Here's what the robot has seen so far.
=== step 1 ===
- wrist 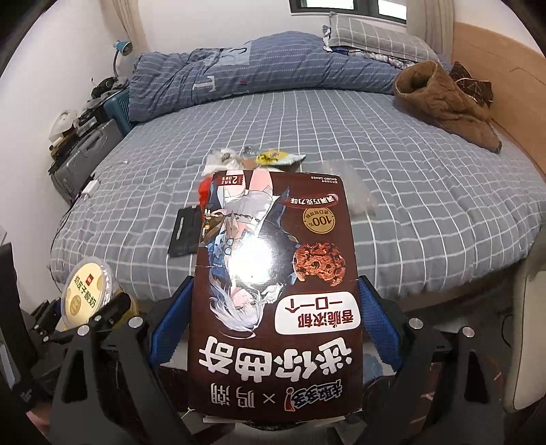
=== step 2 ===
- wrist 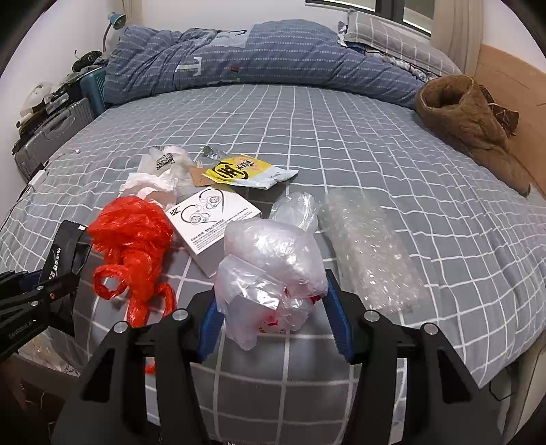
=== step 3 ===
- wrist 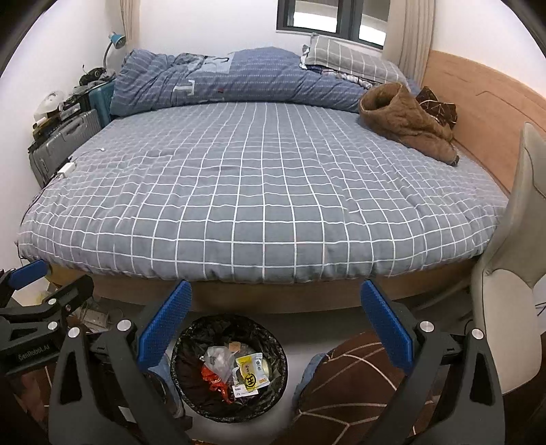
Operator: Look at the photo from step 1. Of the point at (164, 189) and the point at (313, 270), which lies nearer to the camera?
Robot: The point at (313, 270)
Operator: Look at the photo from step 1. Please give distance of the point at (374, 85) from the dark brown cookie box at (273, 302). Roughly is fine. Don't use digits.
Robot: One hundred seven centimetres
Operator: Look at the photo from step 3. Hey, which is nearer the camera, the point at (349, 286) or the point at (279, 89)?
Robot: The point at (349, 286)
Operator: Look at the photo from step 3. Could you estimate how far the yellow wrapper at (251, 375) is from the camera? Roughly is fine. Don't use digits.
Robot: Forty-eight centimetres
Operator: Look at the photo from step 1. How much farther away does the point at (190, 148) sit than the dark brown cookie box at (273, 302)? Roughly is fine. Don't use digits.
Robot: Thirty-four centimetres
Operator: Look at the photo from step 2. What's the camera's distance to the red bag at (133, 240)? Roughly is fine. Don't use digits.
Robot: Fifteen centimetres
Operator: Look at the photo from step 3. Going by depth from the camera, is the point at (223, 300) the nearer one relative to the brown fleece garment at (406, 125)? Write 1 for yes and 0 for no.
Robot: 1
